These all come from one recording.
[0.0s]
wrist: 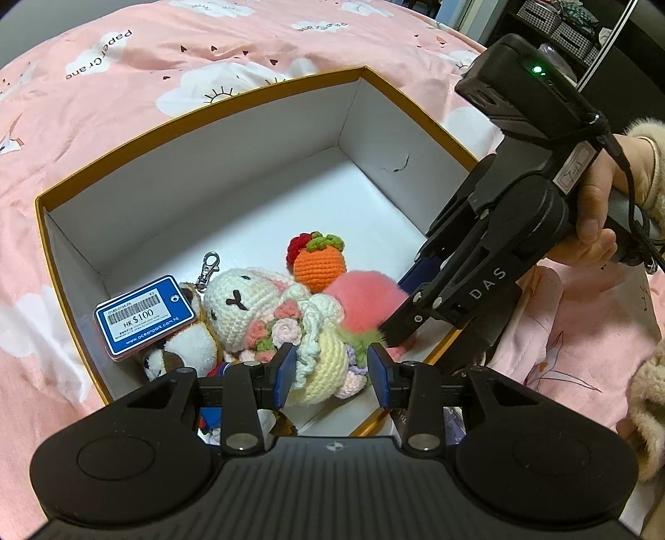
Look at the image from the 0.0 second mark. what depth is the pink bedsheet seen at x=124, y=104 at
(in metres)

0.280 m

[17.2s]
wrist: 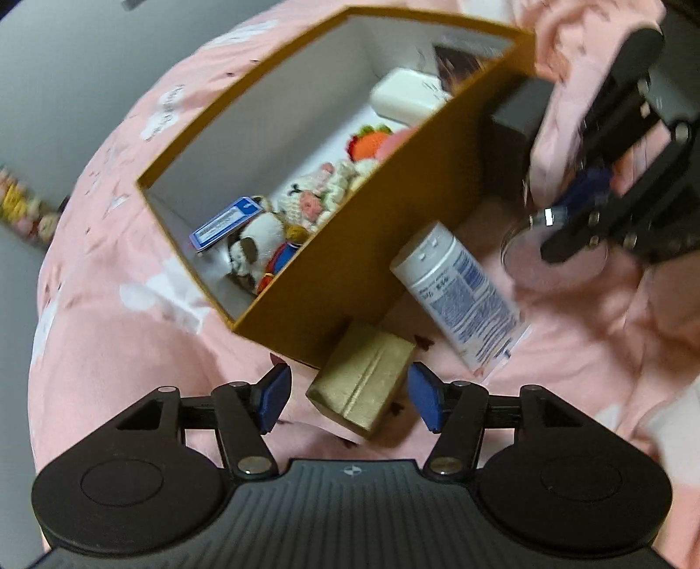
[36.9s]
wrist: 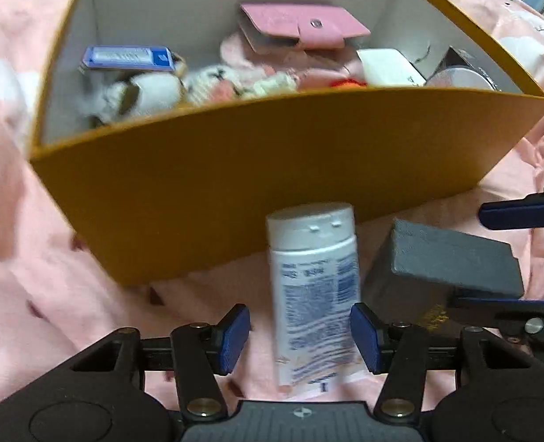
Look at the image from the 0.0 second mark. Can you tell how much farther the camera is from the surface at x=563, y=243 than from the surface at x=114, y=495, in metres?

0.102 m

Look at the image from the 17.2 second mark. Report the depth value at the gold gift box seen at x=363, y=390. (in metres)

0.176 m

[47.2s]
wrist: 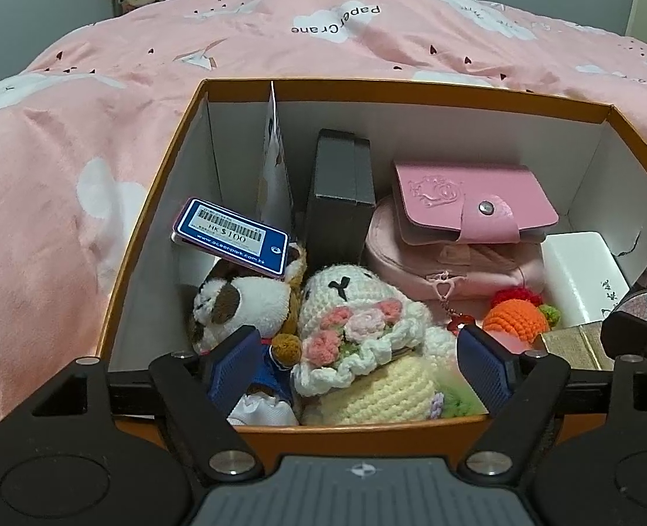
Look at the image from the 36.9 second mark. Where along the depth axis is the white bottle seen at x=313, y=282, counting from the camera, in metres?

0.144 m

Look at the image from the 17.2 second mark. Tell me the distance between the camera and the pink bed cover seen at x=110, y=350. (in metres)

0.198 m

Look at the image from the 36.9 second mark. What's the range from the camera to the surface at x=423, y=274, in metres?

0.132 m

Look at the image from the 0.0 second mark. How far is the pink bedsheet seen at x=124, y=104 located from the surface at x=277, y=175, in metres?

0.238 m

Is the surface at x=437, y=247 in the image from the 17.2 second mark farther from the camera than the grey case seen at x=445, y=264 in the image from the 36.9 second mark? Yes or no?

yes

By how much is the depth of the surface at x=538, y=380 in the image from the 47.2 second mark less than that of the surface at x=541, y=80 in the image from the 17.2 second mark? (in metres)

0.079 m

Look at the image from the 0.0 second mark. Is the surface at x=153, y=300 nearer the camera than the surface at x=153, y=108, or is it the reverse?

the surface at x=153, y=300

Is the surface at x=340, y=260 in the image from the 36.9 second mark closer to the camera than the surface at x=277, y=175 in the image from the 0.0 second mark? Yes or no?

yes

